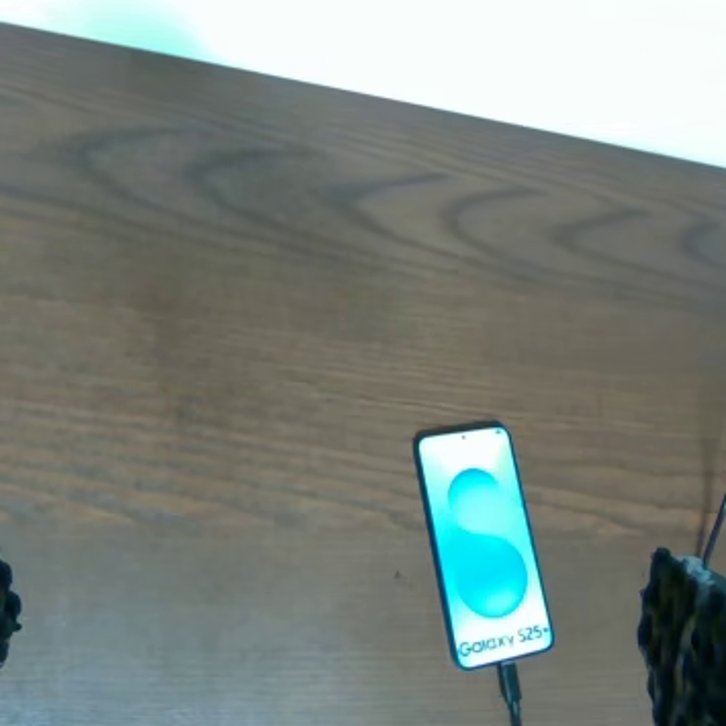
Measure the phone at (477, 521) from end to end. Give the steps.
Real span ≈ 16.0 cm
Endpoints: (459, 426), (505, 658)
Span in pixels = √((505 - 459)² + (658 - 426)²) = 237 px
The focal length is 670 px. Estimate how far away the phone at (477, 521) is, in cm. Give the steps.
Depth = focal length × real span / span in pixels = 670 × 16.0 / 237 = 45.2 cm
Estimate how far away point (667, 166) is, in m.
0.631
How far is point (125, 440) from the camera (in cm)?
42.5
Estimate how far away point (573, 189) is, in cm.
58.9
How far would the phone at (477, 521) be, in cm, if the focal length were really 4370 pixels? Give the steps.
Depth = focal length × real span / span in pixels = 4370 × 16.0 / 237 = 295.0 cm
